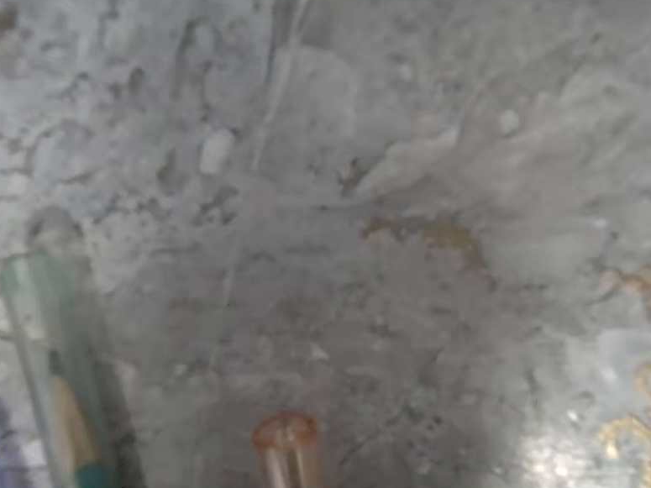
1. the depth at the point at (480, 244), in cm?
Estimated at 7.7 centimeters.
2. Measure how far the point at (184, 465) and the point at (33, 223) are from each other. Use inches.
About 1.6 inches.
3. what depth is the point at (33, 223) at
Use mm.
82 millimeters.
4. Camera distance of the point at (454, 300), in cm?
7.8 centimeters, roughly.
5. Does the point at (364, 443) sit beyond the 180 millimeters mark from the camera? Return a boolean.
False
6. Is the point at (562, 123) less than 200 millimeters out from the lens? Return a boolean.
True
